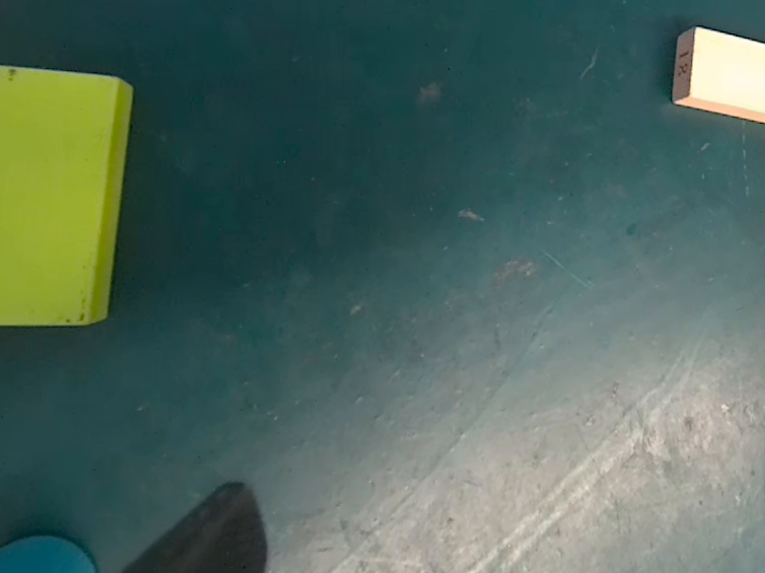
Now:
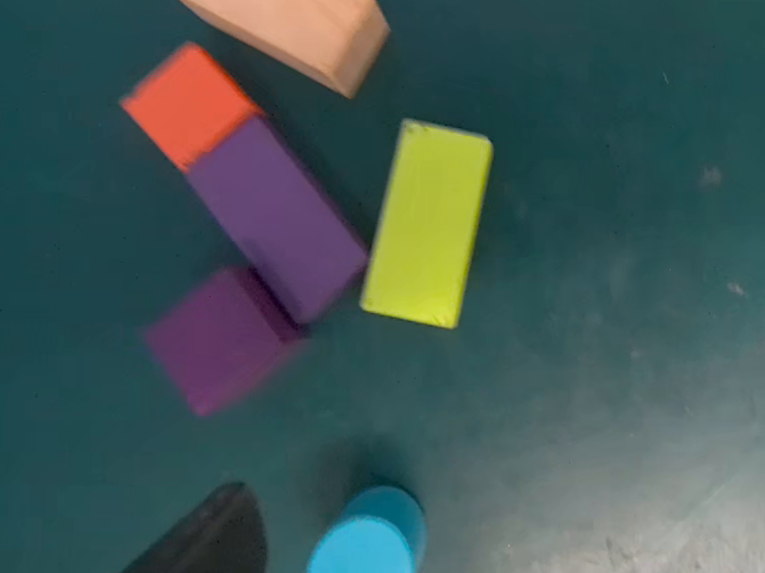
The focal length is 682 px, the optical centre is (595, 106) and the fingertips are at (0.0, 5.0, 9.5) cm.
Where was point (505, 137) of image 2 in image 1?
[151, 73]
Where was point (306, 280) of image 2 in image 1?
out of view
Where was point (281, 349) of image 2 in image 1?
out of view
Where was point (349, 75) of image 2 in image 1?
out of view
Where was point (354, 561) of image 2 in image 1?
out of view
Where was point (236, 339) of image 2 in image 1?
out of view
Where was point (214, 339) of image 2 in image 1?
out of view
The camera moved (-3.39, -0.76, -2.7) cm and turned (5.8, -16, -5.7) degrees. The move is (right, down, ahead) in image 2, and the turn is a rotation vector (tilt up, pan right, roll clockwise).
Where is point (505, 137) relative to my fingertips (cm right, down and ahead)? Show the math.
Match in image 1: (151, 73)
Lens distortion: small
With the camera's turn undone = (151, 73) rotated by (-5.8, 16, 5.7) degrees = (388, 112)
Shift in x = 388 - 505 = -117 px
Pixels from centre = 388 - 595 = -207 px
Depth = (focal length * move right - pixels from centre * move ahead) / shift = (682 * (-3.39) - (-207) * (-2.7)) / (-117) = (-2311.98 - 558.9) / (-117) = -2870.88 / (-117) = 24.5 cm
Right of the camera = (x - centre x) * depth / focal length = (505 - 595) * 24.5 / 682 = -3.2 cm
Down from the camera = (y - centre y) * depth / focal length = (137 - 106) * 24.5 / 682 = 1.1 cm
From the fingertips = (right, down, depth) - fingertips = (-3.2, 1.1, 24.5) - (0.0, 5.0, 9.5) = (-3.2, -3.9, 15.0) cm
Would closing now pinch that exact spot? no
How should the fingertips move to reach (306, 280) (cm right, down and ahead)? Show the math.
Match in image 1: out of view, so can't triangulate
Depth by eye: about 21.8 cm
Right of the camera: about -9.2 cm
Down from the camera: about 5.2 cm
From the fingertips = (right, down, depth) - fingertips = (-9.2, 5.2, 21.8) - (0.0, 5.0, 9.5) = (-9.2, 0.2, 12.3) cm
Would closing now pinch that exact spot? no
